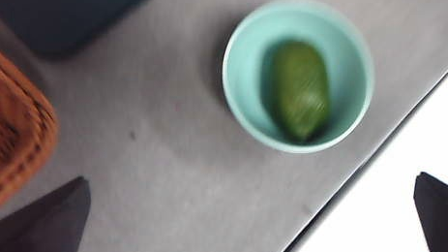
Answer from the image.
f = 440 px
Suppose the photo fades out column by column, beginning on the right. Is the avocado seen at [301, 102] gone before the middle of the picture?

yes

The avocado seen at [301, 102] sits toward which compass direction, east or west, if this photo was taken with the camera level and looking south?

west

